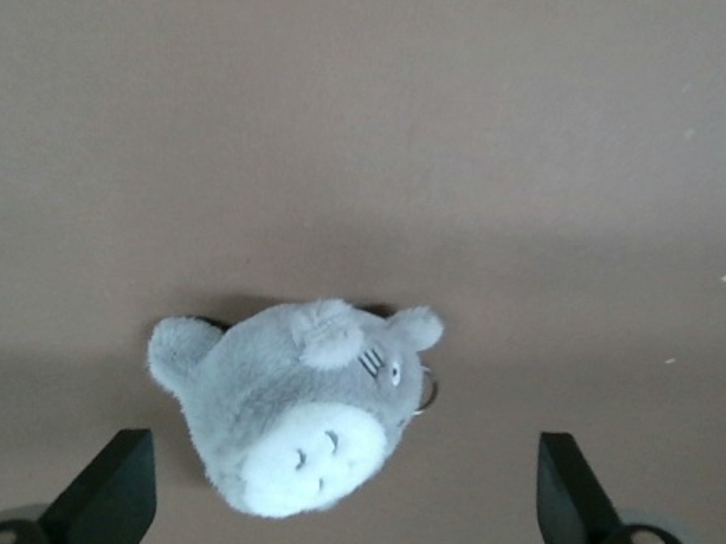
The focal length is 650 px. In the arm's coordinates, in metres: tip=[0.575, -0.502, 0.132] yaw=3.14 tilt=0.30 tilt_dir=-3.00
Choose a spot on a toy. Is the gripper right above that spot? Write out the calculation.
Toy: at (289, 402)
Spot straight below the gripper: (305, 401)
Offset right in the picture ~ -0.005 m
Offset up in the picture ~ 0.000 m
Picture right, in the arm's axes = (cos(yaw), sin(yaw)) = (cos(3.14), sin(3.14)) = (-1.000, 0.002)
Picture up, in the arm's axes = (-sin(yaw), cos(yaw)) = (-0.002, -1.000)
Move = offset right * picture right + offset up * picture up = -0.005 * (-1.000, 0.002) + 0.000 * (-0.002, -1.000) = (0.005, 0.000) m
Goal = tip + move = (0.575, -0.502) + (0.005, 0.000) = (0.580, -0.502) m
Distance to move = sqrt(0.005**2 + 0.000**2) = 0.005 m
Lined up (within 0.02 m)? 0.005 < 0.02, so yes
